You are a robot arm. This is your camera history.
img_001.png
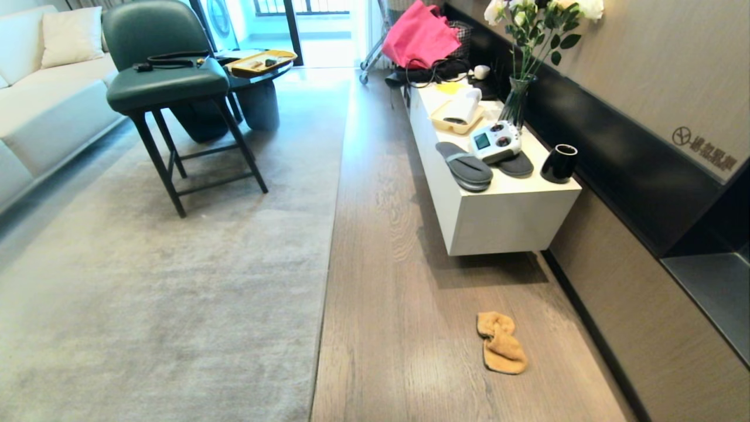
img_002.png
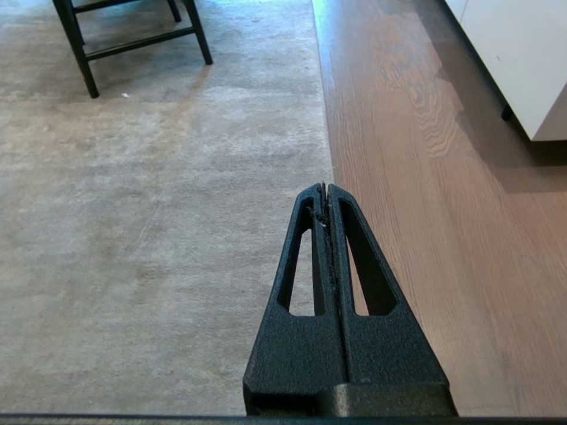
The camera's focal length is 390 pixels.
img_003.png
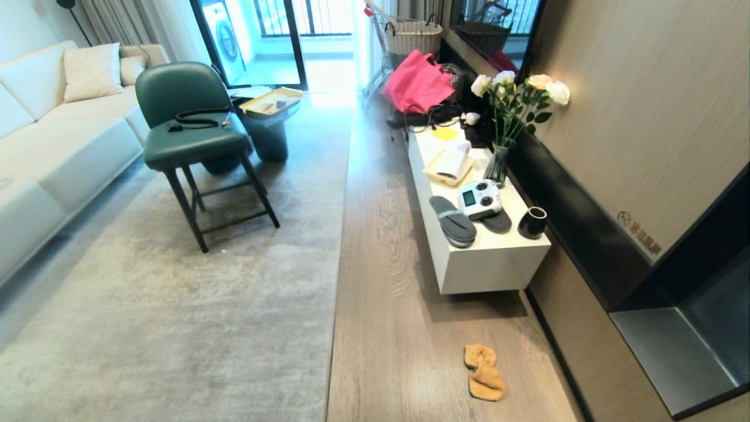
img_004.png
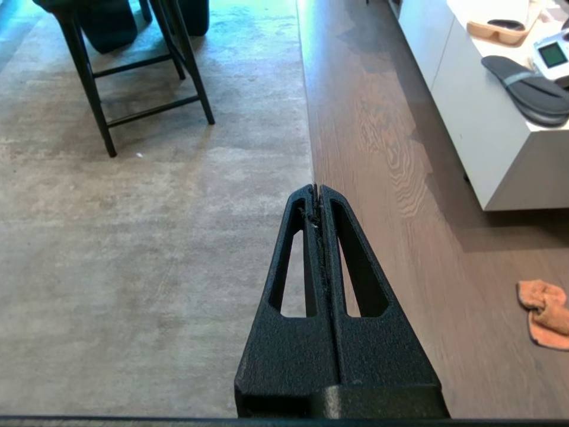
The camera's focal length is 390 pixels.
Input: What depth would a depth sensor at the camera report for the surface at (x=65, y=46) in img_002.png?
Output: 1486 mm.
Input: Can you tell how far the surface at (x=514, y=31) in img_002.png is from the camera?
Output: 965 mm.
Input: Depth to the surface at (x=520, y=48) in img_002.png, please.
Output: 945 mm.
